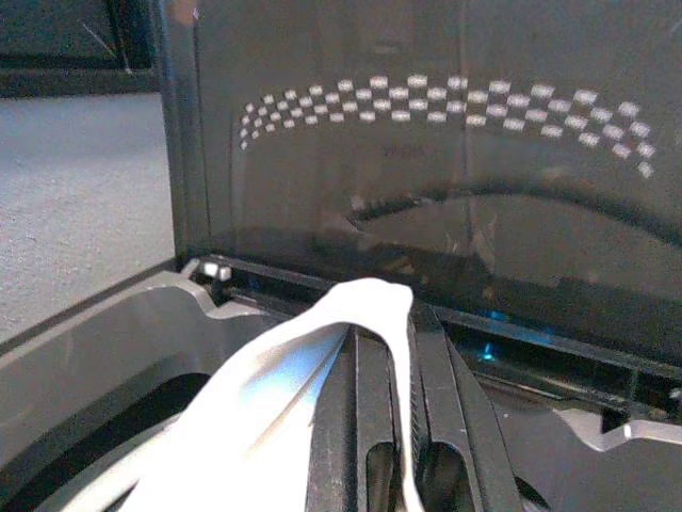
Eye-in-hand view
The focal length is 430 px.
Range to the point at (x=230, y=245) in inches? Digits only.
14.0
Which object lies further away from the lens, the white fabric near (x=309, y=363) or the point at (x=675, y=245)?
point at (x=675, y=245)
What's the length of the vector from the point at (x=672, y=280) to the white fabric near (x=309, y=363) in inches? Digits only.
8.1
Compared to the point at (x=578, y=166), how much farther from the lens is the point at (x=98, y=395) in inches? Digits only.
4.7
Camera-wise, the point at (x=445, y=395) or the point at (x=672, y=280), which is closer?
point at (x=445, y=395)
Give the 3D distance separating the point at (x=98, y=395) and the point at (x=675, y=245). I need it in inches. Digits only.
15.2
